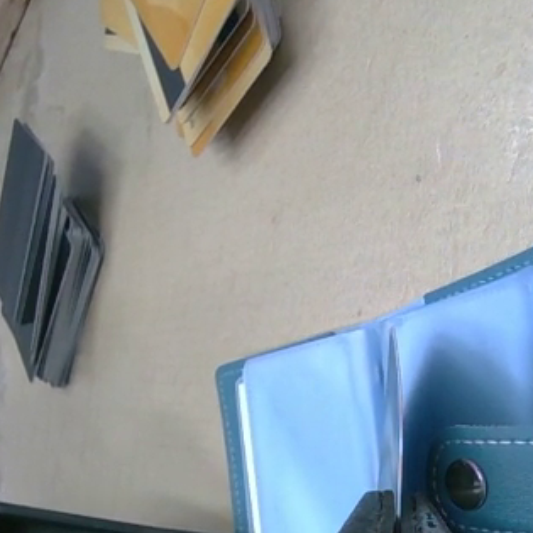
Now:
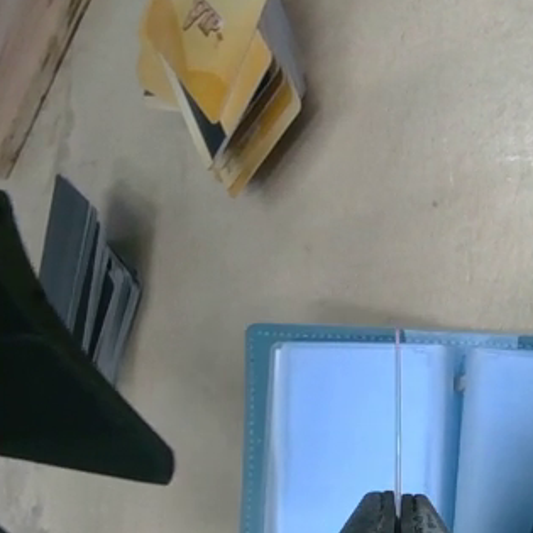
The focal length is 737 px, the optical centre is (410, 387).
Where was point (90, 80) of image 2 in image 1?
[60, 15]
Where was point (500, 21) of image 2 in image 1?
out of view
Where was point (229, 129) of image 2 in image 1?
[189, 77]
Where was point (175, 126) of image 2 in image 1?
[135, 70]
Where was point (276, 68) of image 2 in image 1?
[246, 7]
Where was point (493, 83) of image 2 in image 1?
[493, 35]
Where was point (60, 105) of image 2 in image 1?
[29, 43]
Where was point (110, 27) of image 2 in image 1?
out of view
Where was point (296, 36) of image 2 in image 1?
out of view
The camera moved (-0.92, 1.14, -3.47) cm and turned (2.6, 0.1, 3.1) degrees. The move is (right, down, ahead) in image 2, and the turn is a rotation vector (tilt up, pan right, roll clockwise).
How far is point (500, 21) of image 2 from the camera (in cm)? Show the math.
Match in image 1: out of view, so can't triangulate
Estimated depth ~ 21.5 cm
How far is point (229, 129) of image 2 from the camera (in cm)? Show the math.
Match in image 1: (189, 77)
Lens distortion: small
With the camera's turn undone = (189, 77) rotated by (-2.6, -0.1, -3.1) degrees = (176, 128)
Disparity in x = 176 - 229 = -53 px
Pixels from centre = 176 - 410 = -234 px
Depth = (focal length * move right - pixels from centre * move ahead) / disparity = (737 * (-0.92) - (-234) * (-3.47)) / (-53) = (-678.04 - 811.98) / (-53) = -1490.02 / (-53) = 28.1 cm
